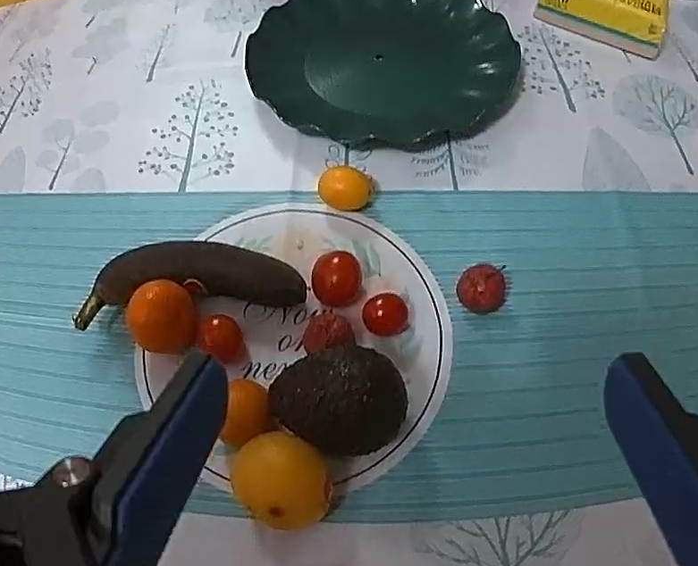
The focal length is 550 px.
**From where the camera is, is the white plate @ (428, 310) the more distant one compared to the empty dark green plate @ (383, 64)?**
no

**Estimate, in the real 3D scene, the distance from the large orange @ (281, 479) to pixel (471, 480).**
Looks like 11.0 cm.

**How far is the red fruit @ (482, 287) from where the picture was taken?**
It's 32.4 cm away.

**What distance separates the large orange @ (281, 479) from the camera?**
About 25.6 cm from the camera.

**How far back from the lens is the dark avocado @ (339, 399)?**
27.0 cm, roughly.

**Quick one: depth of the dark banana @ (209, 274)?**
Looks like 33.5 cm.

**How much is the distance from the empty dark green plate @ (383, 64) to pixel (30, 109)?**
Roughly 35.6 cm.

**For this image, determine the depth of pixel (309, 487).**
Its depth is about 25.9 cm.

